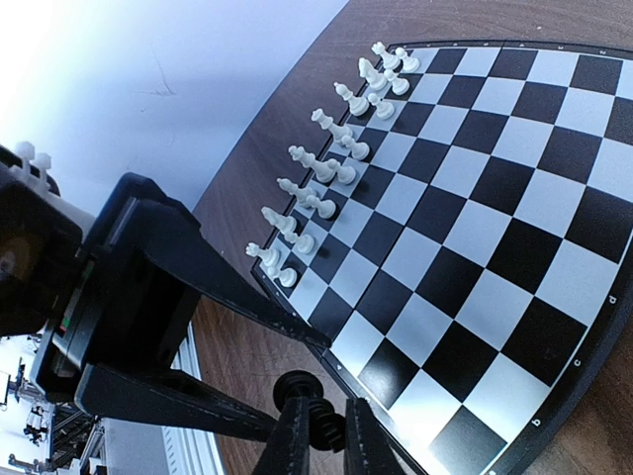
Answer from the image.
How far is pixel (305, 257) from where the picture was taken?
(A) 79.3 centimeters (B) 16.1 centimeters (C) 46.6 centimeters (D) 27.4 centimeters
Answer: D
Work out which of pixel (221, 112) and pixel (141, 225) is closer to the camera.
(A) pixel (141, 225) (B) pixel (221, 112)
Answer: A
Is pixel (66, 352) less than 20 centimeters out from the lens?
(A) No (B) Yes
Answer: B
Give me the range from the camera to pixel (173, 47).
(A) 22.3 centimeters (B) 5.1 centimeters (C) 10.7 centimeters (D) 46.6 centimeters
Answer: D
Would pixel (364, 392) be farther from the viewpoint than pixel (363, 207)?
(A) Yes (B) No
Answer: B
Work out how far pixel (141, 225) is from pixel (66, 352).
(A) 11.2 centimeters (B) 21.8 centimeters (C) 5.7 centimeters (D) 2.9 centimeters
Answer: C
Compute the norm of the vector from pixel (173, 47) to pixel (364, 392).
(A) 25.7 centimeters (B) 11.7 centimeters (C) 5.3 centimeters (D) 56.6 centimeters
Answer: D
